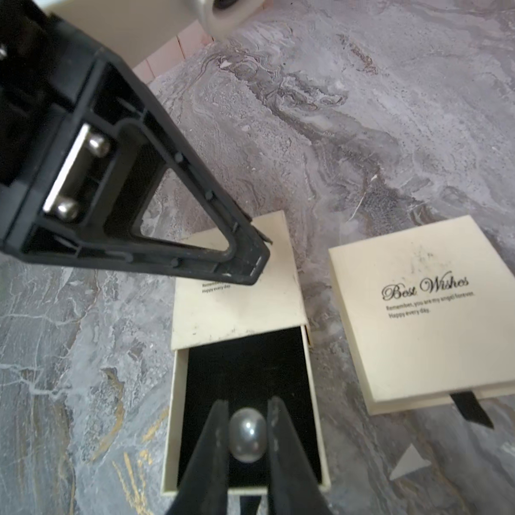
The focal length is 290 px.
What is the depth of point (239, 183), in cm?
28.0
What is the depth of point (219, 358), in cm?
16.5
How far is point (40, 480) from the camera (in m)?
0.176
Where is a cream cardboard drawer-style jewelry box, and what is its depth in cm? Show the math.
Location: (445, 326)
Edge pixels: (430, 224), (470, 390)
Size in pixels = √((470 − 430)² + (390 − 224)²) = 171 px
True size ≈ 8.1 cm
Depth = focal length × true size / size in pixels = 290 × 8.1 / 171 = 13.7 cm
